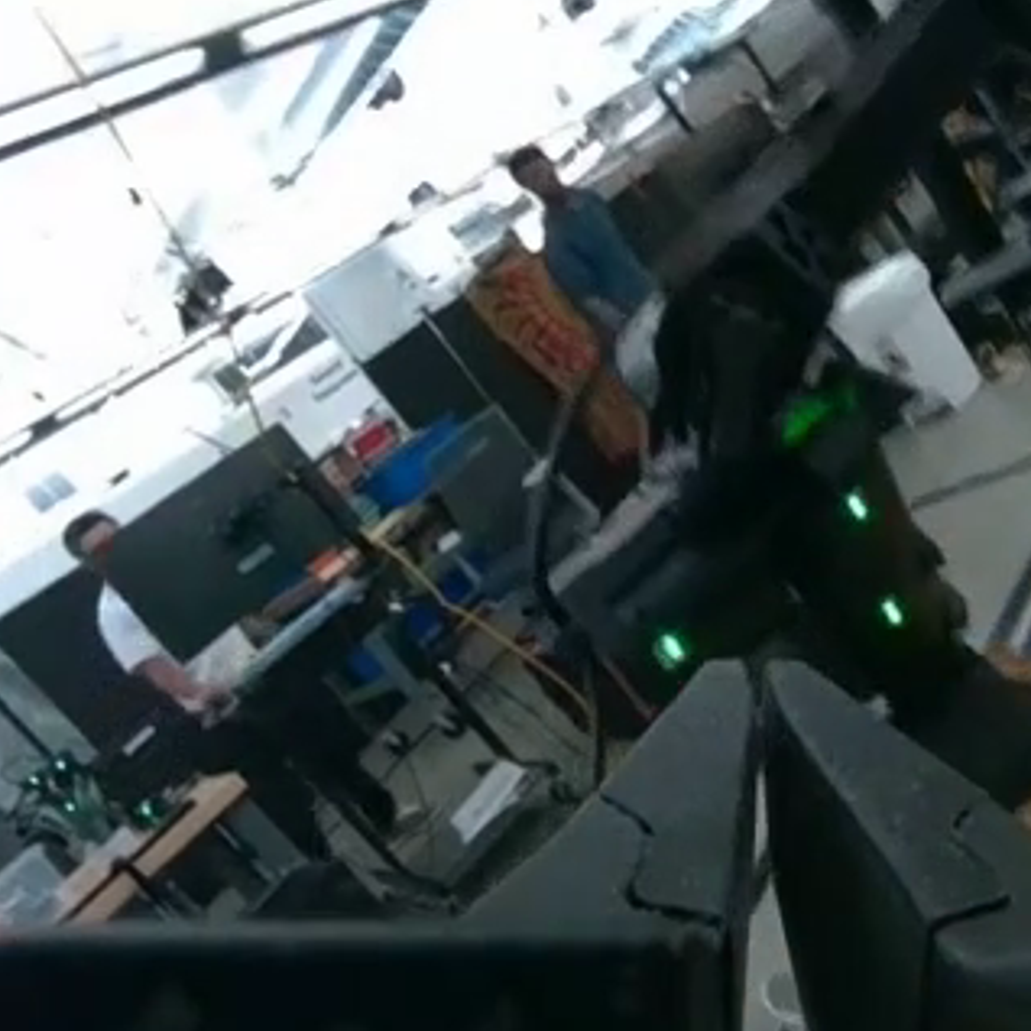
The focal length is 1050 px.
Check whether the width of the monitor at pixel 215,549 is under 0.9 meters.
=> Yes
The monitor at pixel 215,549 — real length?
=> 0.62 meters
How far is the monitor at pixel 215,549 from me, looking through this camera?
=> 2.98 meters
